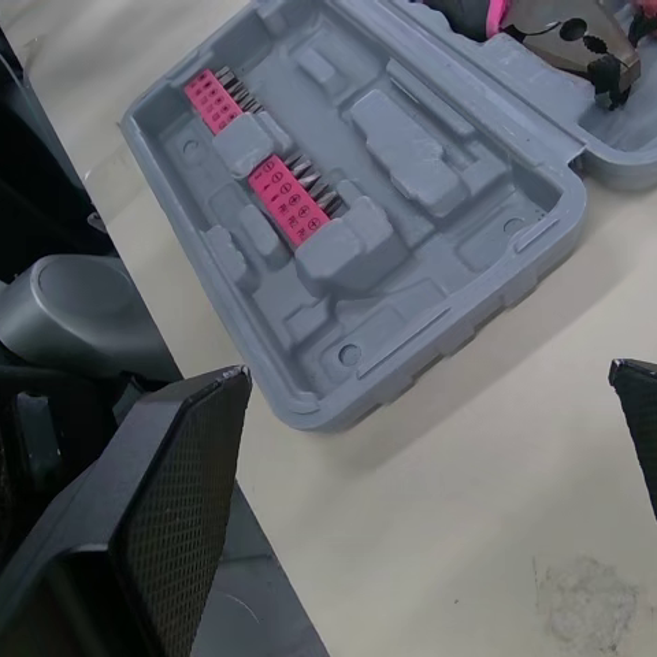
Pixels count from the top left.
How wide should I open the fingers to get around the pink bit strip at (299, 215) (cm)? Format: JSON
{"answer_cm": 1.6}

